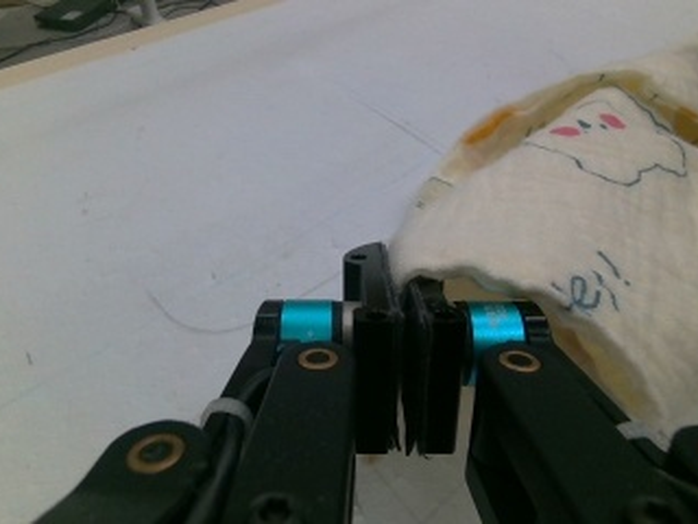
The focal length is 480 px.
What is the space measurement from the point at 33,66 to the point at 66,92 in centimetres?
5.2

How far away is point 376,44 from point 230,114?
117mm

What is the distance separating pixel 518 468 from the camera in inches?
2.38

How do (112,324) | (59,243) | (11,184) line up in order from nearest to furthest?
1. (112,324)
2. (59,243)
3. (11,184)

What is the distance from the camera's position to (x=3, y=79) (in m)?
0.280

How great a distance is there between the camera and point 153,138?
23.8 centimetres

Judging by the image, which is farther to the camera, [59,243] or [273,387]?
[59,243]

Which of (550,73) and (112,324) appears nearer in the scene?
(112,324)

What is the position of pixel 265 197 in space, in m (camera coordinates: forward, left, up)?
(0.209, 0.037, 0.028)

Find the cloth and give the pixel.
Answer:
(620, 219)

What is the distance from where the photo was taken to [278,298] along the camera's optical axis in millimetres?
173

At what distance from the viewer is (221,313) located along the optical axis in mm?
169

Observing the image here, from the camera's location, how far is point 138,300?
17.2cm

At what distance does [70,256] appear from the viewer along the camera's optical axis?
0.610 feet

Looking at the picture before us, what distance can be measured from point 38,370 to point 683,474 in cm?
17.2

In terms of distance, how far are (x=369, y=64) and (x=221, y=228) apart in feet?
0.514

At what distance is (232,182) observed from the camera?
216 millimetres

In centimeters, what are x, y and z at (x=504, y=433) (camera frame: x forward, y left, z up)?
(6.4, -2.1, -2.3)
